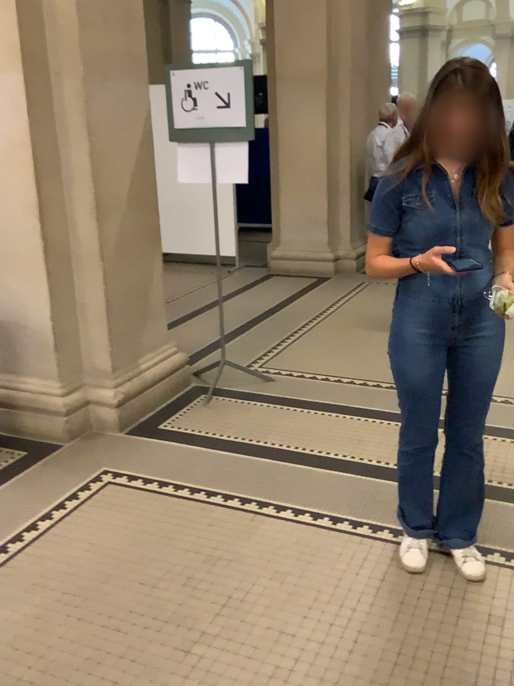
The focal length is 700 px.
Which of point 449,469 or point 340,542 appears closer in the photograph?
point 449,469

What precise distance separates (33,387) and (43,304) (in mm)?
427

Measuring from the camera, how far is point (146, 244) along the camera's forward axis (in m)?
3.81

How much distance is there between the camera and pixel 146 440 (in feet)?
11.4

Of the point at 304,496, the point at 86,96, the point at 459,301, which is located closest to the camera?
the point at 459,301

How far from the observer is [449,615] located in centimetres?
220

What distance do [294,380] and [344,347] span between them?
66cm

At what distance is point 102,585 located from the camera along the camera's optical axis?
7.91ft

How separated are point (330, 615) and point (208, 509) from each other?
0.79 meters

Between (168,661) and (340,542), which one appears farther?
(340,542)

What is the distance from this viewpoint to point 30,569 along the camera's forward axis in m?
2.52

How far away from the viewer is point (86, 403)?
3613 mm

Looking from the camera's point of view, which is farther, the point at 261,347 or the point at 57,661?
the point at 261,347

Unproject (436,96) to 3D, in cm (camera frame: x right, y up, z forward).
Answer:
(50, 69, 192)

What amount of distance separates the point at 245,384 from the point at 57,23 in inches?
84.4

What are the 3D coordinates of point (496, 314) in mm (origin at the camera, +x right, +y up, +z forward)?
(736, 87, 2132)

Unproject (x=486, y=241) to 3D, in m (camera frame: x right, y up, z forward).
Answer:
(0.71, 0.31, 2.12)

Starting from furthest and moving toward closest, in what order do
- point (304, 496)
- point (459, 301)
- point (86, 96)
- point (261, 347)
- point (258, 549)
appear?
point (261, 347) → point (86, 96) → point (304, 496) → point (258, 549) → point (459, 301)

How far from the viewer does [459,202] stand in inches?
81.6

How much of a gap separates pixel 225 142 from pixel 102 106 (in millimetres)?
719

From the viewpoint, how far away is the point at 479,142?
2001 mm

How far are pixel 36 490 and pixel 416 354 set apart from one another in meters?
1.78

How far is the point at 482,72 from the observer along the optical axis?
191 cm
